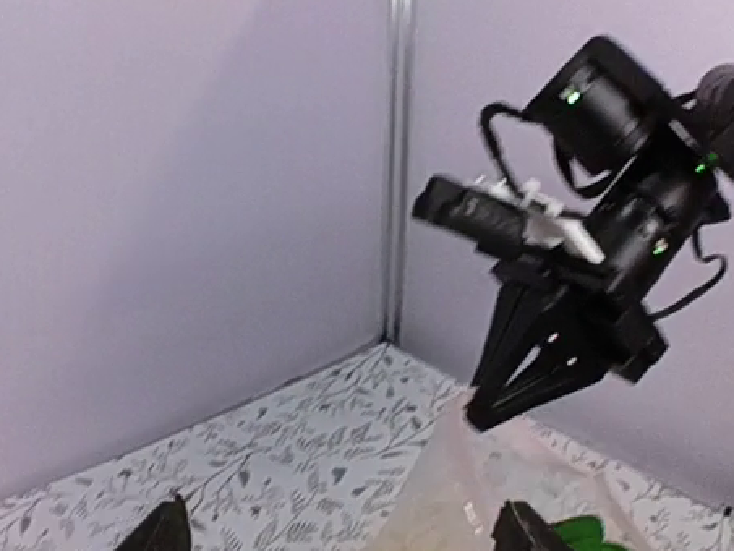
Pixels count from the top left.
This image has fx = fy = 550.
Query: Does point [545, 161] or point [232, 31] sit farther from the camera?
Result: point [545, 161]
Query: In three-dimensional space, how far apart are point [101, 461] and point [276, 495], in cm?
Result: 24.9 centimeters
Query: How far away from the viewer does point [44, 166] sit, in cm?
Result: 51.1 centimeters
Query: Let me know the depth of point [276, 495]. Answer in cm.
Result: 62.6 centimeters
Query: If I drew a straight line from point [86, 276] to point [138, 459], how long would it be, in cm?
Result: 25.6 centimeters
Query: How far does point [232, 31] sit from point [44, 166], in cm?
Result: 28.1 centimeters
Query: What's the distance from my viewpoint to point [101, 461], in cm?
Result: 65.7 centimeters
Query: What's the distance to point [86, 276] from the camera position, in cm?
Result: 58.4 centimeters
